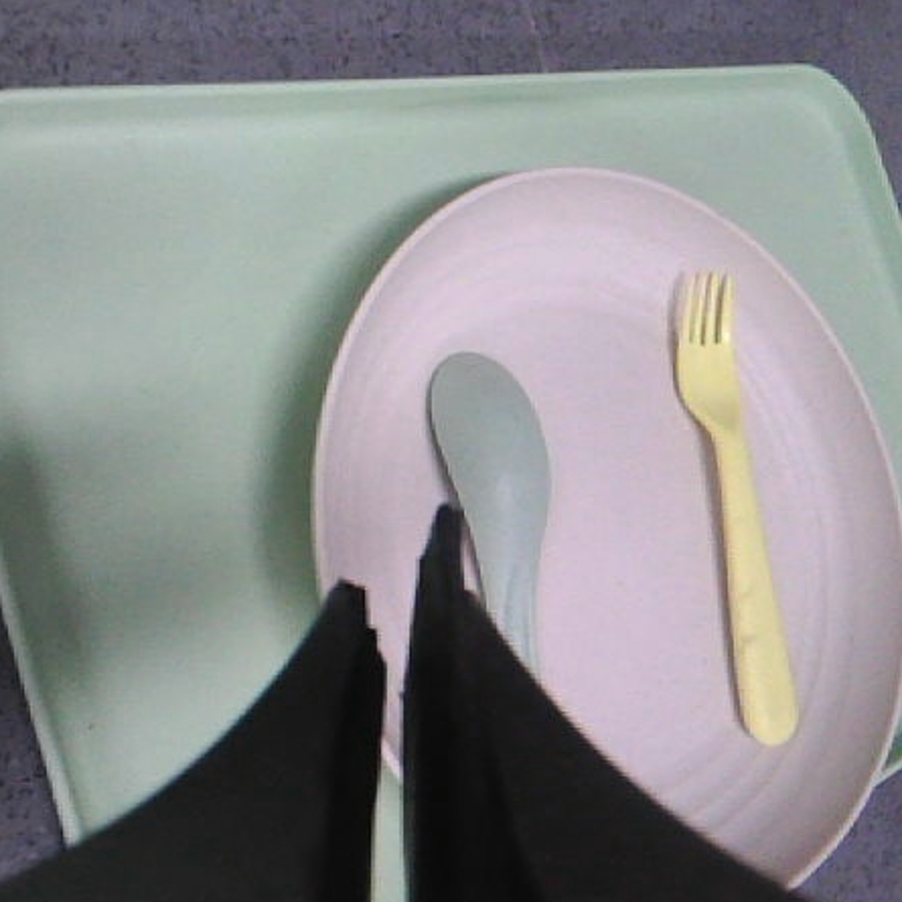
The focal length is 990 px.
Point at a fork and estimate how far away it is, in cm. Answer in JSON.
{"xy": [706, 296], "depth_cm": 35.6}
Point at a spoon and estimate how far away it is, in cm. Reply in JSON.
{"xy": [489, 438], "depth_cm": 28.5}
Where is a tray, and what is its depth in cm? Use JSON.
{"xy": [142, 264], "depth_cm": 26.1}
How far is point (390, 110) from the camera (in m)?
0.310
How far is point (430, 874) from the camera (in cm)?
8.8
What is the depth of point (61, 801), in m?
0.220
